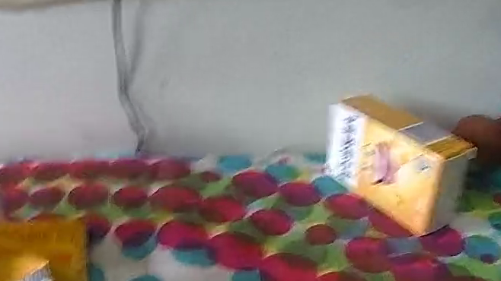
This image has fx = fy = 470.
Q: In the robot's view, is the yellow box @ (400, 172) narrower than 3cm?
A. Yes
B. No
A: B
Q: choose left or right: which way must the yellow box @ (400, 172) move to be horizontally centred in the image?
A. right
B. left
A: B
